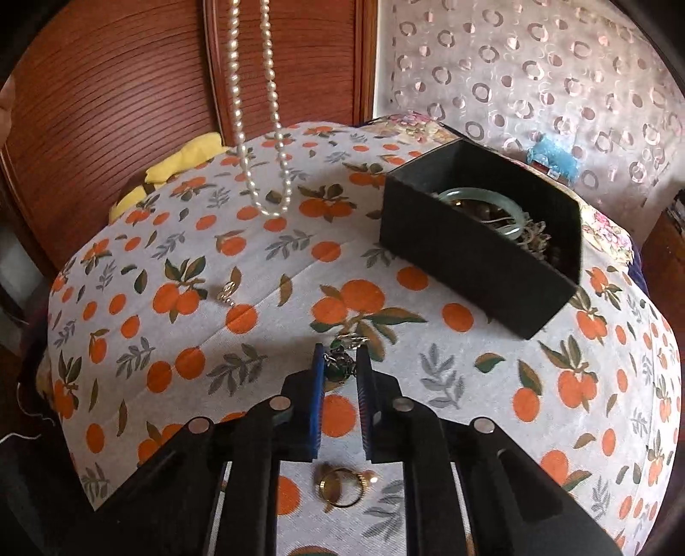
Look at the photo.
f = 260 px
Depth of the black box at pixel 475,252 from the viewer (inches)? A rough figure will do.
5 in from the camera.
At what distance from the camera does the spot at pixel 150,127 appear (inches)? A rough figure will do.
About 20 in from the camera.
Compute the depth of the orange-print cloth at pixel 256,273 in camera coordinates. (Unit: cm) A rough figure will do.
Roughly 17 cm from the viewpoint.
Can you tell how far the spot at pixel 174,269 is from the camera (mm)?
I'd say 176 mm.
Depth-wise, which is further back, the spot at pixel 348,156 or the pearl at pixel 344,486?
The spot at pixel 348,156 is further away.
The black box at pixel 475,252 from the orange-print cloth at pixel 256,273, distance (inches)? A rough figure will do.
It's about 5 in.
